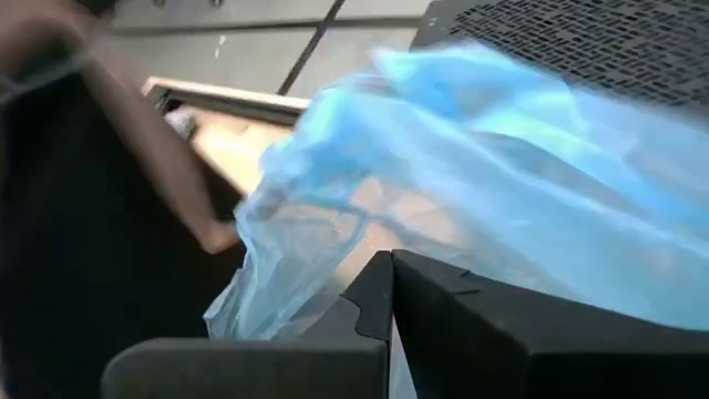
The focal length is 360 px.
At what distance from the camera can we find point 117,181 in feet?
0.40

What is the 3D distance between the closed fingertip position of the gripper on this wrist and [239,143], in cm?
41.5

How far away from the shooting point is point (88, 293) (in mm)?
114

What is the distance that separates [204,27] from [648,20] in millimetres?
2907

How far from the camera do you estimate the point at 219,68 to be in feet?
7.47

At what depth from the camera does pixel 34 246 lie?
0.10 meters

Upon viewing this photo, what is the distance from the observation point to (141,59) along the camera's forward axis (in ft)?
10.11

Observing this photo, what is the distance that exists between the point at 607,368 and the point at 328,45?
1.94 m

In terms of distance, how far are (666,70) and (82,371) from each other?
0.58 m

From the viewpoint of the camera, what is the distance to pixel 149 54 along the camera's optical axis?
301.0 centimetres

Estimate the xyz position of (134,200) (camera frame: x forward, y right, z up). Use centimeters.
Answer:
(12.7, -7.9, 0.1)

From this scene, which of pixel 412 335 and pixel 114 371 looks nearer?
pixel 114 371

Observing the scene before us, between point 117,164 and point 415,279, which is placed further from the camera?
point 117,164

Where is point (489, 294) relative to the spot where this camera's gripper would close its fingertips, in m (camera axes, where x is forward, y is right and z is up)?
(-0.044, 0.014, 0.002)

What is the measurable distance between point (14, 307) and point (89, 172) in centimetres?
4.3

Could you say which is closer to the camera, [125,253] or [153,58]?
[125,253]

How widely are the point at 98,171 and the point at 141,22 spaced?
432.8 cm

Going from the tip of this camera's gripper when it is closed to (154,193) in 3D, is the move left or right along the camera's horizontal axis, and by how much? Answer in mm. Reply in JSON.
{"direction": "left", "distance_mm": 86}

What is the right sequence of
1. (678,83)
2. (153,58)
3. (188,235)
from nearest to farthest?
(188,235)
(678,83)
(153,58)

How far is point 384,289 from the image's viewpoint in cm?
7.7

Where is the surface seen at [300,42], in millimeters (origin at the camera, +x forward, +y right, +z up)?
(1938, -301, 865)

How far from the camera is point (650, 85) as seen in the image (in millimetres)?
415

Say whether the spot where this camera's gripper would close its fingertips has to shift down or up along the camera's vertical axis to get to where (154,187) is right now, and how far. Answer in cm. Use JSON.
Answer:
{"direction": "up", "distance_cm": 2.4}

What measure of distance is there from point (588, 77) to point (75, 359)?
1.840 ft

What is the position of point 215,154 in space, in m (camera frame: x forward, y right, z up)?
(0.494, -0.194, 0.066)

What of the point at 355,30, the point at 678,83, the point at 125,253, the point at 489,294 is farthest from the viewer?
the point at 355,30

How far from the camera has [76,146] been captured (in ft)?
0.37
